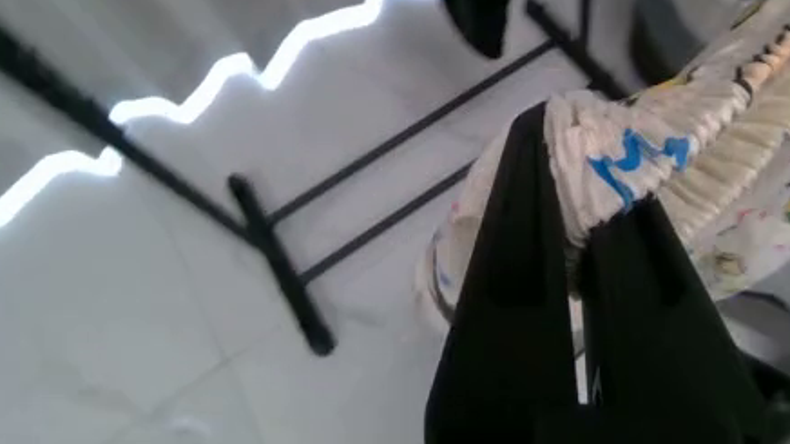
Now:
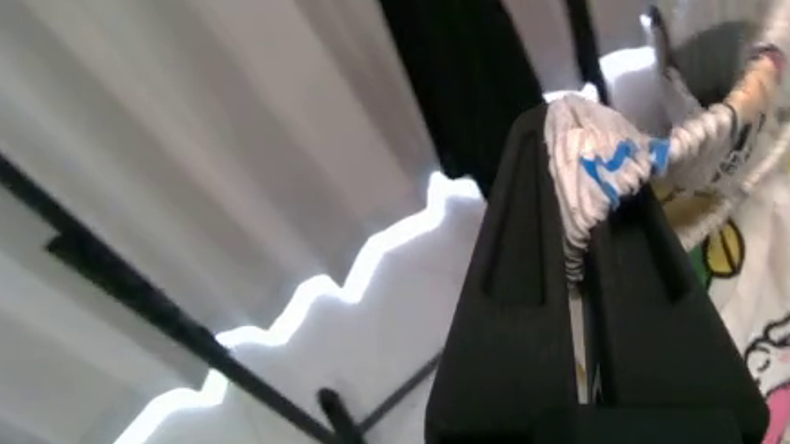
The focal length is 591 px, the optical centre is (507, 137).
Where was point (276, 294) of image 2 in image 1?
[188, 67]
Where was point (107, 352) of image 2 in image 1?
out of view
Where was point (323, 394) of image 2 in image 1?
[233, 180]
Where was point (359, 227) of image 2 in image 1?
[287, 10]
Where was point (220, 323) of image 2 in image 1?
[116, 92]
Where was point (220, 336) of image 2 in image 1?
[116, 106]
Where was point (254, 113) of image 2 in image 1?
out of view
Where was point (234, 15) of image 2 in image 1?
out of view
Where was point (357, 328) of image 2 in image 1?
[274, 117]
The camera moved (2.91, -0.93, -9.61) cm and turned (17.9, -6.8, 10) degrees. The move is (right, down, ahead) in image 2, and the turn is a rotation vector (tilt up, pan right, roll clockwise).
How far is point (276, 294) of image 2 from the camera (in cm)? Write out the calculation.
In image 1: (188, 67)
Lens distortion: small
Corrected for the turn = (188, 67) rotated by (-17.9, 6.8, -10) degrees = (276, 301)
Shift in y = 301 − 294 = 7 px, too small to triangulate
Depth ≈ 141.4 cm
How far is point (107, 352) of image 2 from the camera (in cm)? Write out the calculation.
In image 1: out of view, so can't triangulate
Depth ≈ 121.7 cm
